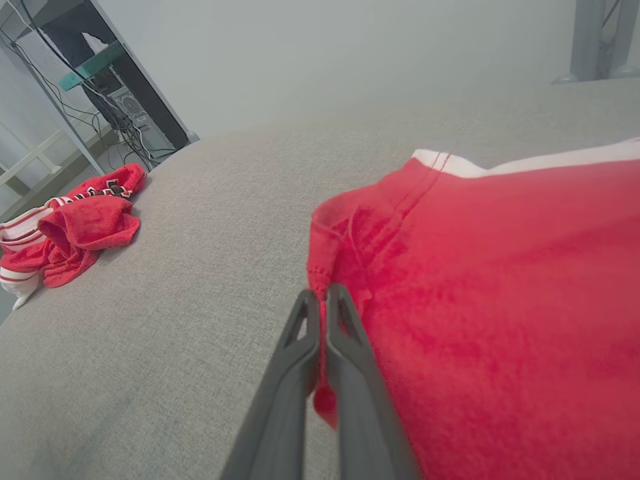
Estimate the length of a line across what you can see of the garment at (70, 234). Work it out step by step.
True size ≈ 16.5 cm
Edge pixels: (0, 270), (131, 204)
Apparent size = √((131 − 0)² + (270 − 204)²) = 147 px
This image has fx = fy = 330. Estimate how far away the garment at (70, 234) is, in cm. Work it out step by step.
Depth = focal length × true size ÷ apparent size = 330 × 16.5 ÷ 147 = 37.0 cm
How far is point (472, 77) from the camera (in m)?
0.538
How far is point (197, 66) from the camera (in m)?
0.797
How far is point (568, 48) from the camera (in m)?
0.450
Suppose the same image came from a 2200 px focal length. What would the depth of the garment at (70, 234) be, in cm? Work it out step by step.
Depth = focal length × true size ÷ apparent size = 2200 × 16.5 ÷ 147 = 246.9 cm
